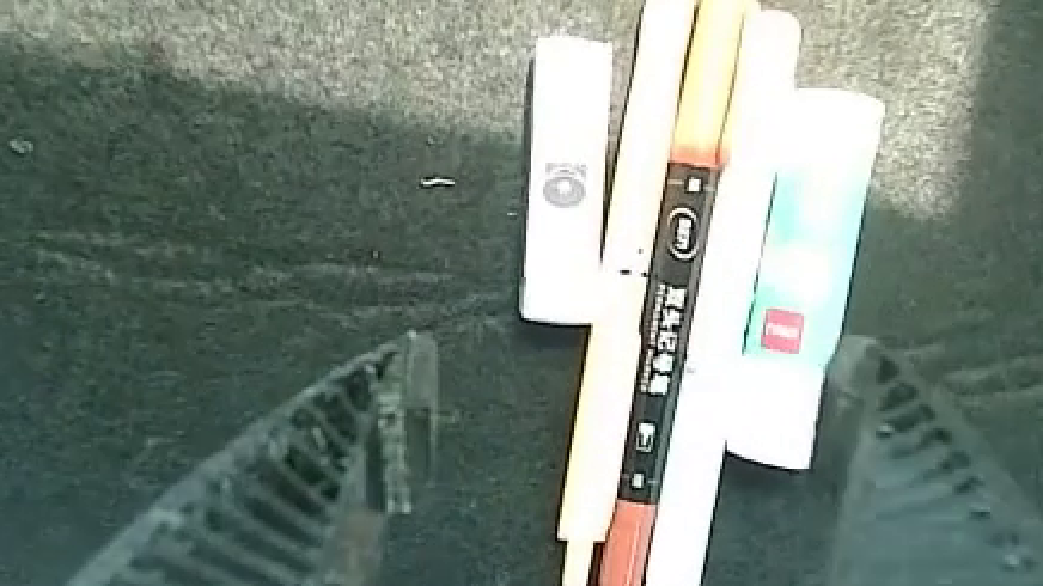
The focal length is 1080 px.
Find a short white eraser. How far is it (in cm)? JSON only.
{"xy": [563, 214], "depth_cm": 24.1}
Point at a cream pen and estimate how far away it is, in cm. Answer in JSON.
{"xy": [637, 228], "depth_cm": 24.2}
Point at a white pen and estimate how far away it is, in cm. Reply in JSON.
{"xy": [735, 321], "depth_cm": 23.9}
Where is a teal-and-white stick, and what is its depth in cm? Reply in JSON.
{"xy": [809, 271], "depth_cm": 23.5}
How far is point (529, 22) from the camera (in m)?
0.251
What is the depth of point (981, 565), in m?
0.089
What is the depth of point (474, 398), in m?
0.246
